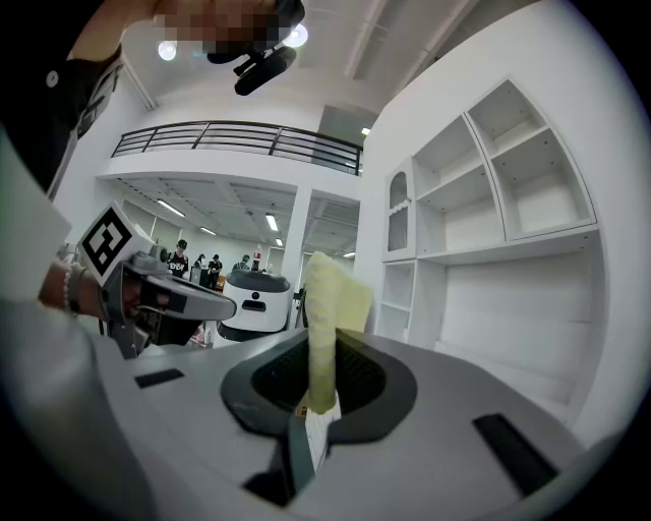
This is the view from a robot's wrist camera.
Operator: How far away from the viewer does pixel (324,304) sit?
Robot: 0.1 meters
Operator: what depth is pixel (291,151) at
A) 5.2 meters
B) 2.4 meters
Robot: B
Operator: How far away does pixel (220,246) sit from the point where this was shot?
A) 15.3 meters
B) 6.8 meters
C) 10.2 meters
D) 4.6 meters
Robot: D
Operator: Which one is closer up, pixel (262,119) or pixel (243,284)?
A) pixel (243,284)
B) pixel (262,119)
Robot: A
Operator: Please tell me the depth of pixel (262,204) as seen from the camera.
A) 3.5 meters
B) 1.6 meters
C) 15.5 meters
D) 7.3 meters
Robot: A
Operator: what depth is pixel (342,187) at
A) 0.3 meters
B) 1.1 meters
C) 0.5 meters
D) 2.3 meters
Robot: D
